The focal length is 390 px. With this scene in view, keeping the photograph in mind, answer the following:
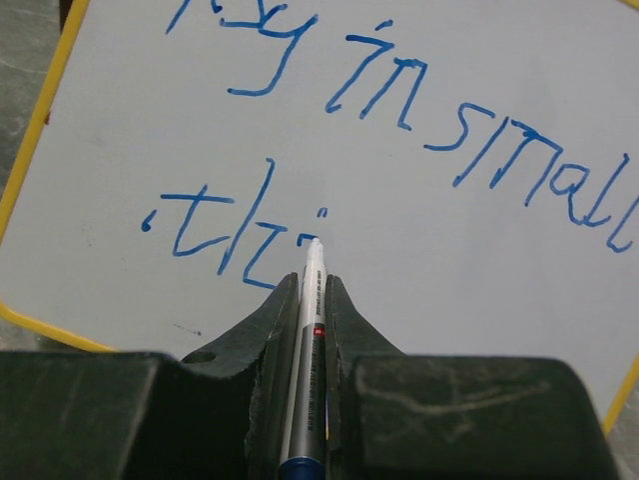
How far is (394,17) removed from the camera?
19.4 centimetres

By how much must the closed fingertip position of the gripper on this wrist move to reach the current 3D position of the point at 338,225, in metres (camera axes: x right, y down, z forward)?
(0.011, -0.025, 0.053)

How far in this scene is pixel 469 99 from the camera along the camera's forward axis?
201 millimetres

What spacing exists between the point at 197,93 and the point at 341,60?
0.240ft

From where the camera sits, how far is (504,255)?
211 mm

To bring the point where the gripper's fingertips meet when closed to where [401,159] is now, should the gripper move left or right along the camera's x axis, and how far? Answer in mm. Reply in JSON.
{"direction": "right", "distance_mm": 43}

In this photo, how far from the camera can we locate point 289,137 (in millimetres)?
196

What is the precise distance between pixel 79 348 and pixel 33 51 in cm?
33.6

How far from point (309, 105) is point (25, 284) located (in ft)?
0.547

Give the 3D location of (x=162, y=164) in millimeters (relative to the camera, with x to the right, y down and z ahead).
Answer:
(-82, -37, 193)

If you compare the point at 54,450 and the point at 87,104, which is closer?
the point at 54,450

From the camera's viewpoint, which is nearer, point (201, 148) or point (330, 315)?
point (330, 315)

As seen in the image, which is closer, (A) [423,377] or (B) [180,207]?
(A) [423,377]

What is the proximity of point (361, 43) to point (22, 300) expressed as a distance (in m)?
0.212

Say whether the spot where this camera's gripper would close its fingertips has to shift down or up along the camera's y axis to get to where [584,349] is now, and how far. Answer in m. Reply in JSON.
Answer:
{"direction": "down", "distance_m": 0.044}

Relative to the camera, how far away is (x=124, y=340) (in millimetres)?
200

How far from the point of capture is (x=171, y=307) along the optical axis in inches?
7.89

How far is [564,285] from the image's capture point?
8.46 inches

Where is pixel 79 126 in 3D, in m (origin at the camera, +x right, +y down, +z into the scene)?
(-0.120, -0.054, 0.188)

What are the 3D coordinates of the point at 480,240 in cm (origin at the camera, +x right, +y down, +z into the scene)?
(8.2, 0.1, 20.9)

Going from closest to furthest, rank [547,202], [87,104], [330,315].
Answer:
[330,315], [87,104], [547,202]

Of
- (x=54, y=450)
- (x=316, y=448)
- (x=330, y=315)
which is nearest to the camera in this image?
(x=54, y=450)

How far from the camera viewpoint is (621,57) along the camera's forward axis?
205mm

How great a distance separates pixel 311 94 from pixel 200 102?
5.4 cm

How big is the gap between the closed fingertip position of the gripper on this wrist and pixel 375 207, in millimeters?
71

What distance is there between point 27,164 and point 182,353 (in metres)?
0.119

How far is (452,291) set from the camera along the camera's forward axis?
0.210 meters
